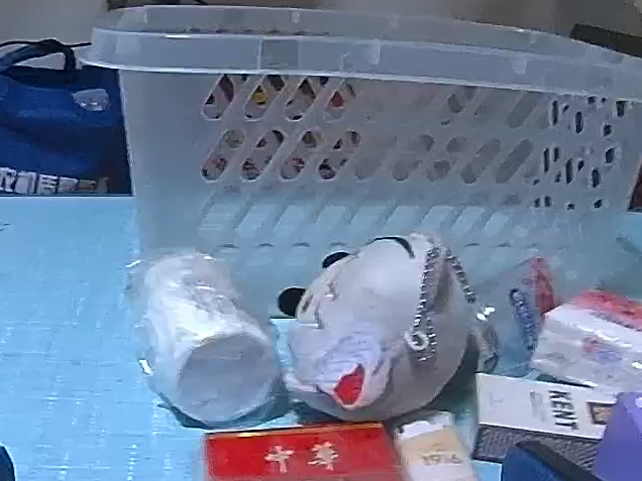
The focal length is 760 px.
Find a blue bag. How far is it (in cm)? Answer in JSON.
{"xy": [23, 136], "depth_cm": 83.6}
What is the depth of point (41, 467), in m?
0.232
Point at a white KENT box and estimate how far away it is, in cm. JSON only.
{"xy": [543, 419], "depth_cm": 24.1}
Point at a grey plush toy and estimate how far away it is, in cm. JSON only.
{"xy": [379, 333], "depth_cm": 22.5}
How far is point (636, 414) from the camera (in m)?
0.205
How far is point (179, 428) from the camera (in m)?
0.257
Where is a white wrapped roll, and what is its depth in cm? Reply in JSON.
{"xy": [201, 338], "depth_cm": 24.3}
